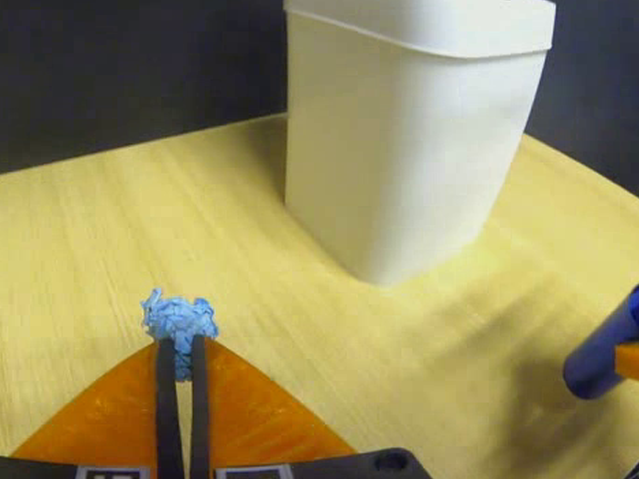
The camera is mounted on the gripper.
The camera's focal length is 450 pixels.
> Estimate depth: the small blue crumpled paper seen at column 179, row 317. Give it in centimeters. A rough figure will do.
15cm
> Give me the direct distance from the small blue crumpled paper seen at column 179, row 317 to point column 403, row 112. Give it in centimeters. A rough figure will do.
22cm
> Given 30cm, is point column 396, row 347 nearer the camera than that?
No
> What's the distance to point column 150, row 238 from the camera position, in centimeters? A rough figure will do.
44cm
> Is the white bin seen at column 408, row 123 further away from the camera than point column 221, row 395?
Yes
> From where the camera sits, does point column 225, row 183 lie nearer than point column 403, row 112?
No
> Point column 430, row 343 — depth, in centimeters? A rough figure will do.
38cm
